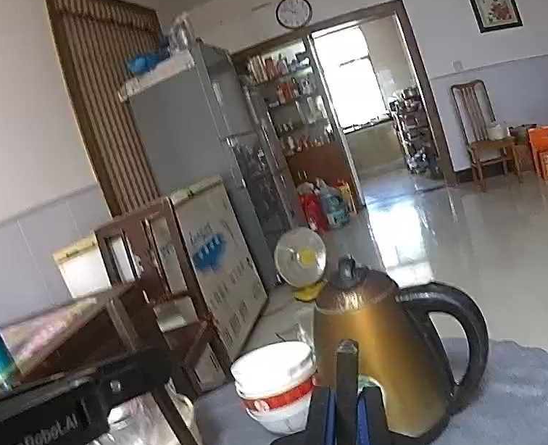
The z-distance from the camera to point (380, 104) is 463.0cm.
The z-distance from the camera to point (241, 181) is 300.1cm.
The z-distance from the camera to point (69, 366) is 75.0cm.
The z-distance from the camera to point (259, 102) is 426.1cm.
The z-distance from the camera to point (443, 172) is 442.7cm.
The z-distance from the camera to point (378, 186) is 479.5cm.
